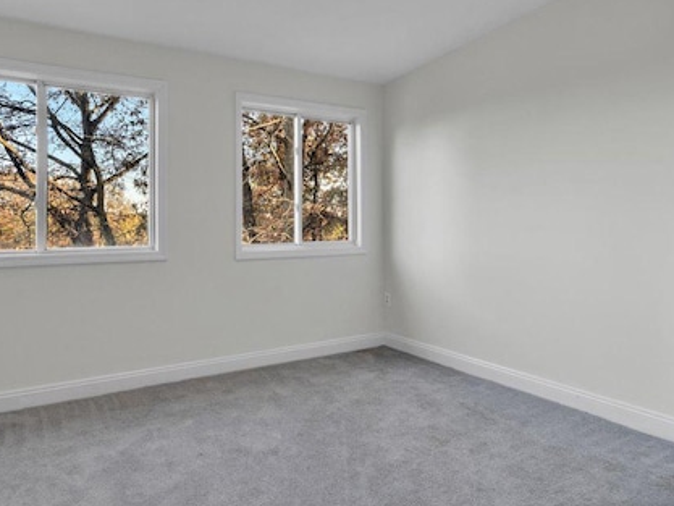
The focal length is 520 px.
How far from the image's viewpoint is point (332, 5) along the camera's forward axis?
3.22 metres

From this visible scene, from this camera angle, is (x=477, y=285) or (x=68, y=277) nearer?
(x=68, y=277)

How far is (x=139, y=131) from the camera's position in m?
3.52

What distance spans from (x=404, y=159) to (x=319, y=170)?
2.46 feet

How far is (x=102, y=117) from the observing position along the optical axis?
338 cm

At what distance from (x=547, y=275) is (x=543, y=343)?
447mm

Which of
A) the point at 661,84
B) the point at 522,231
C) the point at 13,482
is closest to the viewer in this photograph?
the point at 13,482

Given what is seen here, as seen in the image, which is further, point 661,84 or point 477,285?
point 477,285

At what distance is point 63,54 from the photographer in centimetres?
312

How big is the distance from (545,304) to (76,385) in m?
3.09

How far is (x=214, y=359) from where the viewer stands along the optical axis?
3.87 metres

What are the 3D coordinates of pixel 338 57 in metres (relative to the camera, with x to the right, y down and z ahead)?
(0.00, -1.54, 4.02)

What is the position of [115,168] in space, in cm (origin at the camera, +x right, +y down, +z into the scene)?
(-154, -58, 345)

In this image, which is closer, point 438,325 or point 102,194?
point 102,194

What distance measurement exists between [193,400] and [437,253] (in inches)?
86.1

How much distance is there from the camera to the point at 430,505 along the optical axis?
2.24m

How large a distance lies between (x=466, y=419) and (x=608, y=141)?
183 centimetres

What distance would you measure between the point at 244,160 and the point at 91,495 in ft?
8.51

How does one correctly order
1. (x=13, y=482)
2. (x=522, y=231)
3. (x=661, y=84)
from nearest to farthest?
(x=13, y=482)
(x=661, y=84)
(x=522, y=231)

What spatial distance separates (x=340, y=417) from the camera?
3126 millimetres

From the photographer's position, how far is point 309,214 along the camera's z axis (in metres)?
4.49

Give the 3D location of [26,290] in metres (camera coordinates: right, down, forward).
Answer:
(-1.93, 0.23, 3.08)

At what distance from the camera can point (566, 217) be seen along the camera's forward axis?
3435 millimetres
